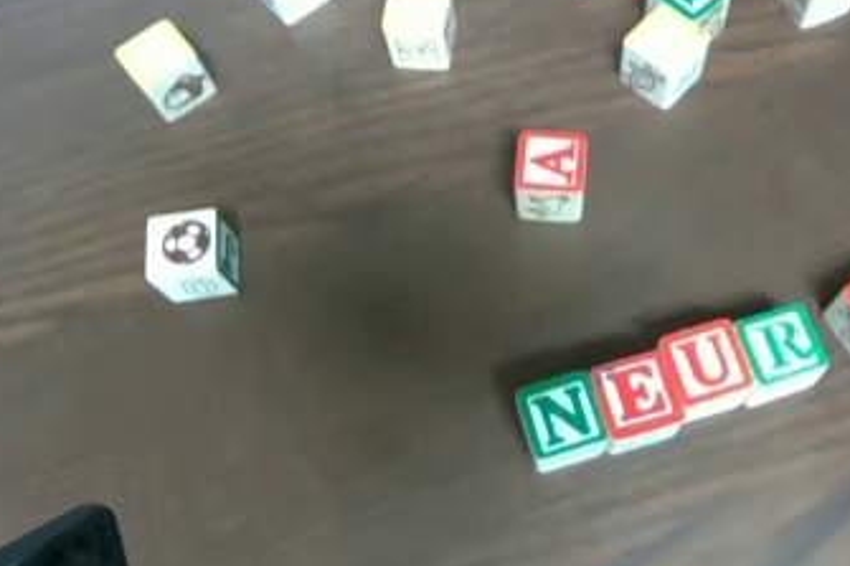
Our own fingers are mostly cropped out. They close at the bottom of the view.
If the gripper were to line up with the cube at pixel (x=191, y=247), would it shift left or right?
Left, no doubt.
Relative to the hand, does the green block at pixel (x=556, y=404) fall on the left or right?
I'm going with right.
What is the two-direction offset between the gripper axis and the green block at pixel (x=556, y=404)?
The gripper should go 1.6 cm right and 11.7 cm down.
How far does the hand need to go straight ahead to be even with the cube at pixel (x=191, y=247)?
It's 24.5 cm.
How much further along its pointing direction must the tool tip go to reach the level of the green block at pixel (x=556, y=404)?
About 19.1 cm, forward only.
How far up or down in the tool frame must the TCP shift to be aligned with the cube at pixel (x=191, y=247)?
In the gripper frame, the vertical correction needed to align with the cube at pixel (x=191, y=247) is 7.5 cm down.
